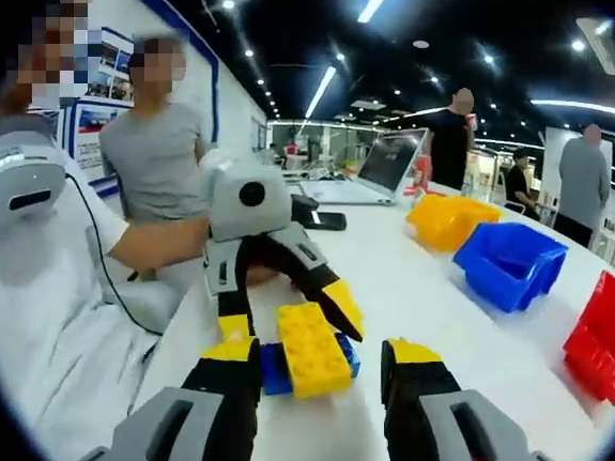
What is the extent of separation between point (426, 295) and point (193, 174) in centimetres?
82.0

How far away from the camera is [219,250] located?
18.9 cm

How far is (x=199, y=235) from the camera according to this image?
321 mm

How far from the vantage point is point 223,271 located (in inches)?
6.76

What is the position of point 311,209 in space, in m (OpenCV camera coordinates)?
(0.010, -0.049, 0.514)

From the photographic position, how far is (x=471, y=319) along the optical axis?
17.6 centimetres

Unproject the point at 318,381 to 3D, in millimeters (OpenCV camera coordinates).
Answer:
(4, 70, 88)

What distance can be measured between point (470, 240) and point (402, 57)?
3.855 meters

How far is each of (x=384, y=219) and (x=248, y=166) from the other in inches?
15.05

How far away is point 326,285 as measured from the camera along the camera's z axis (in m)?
0.166

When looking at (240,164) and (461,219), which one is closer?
(240,164)

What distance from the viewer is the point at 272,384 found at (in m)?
0.111

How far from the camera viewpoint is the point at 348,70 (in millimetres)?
3461

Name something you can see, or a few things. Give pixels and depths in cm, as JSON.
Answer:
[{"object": "laptop", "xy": [390, 165], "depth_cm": 67.9}, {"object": "blue block", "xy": [273, 372], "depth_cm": 11.2}]

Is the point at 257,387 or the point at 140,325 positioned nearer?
the point at 257,387

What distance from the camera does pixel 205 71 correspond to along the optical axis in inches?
93.33

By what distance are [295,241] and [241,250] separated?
5.0 centimetres

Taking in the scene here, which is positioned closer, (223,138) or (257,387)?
(257,387)
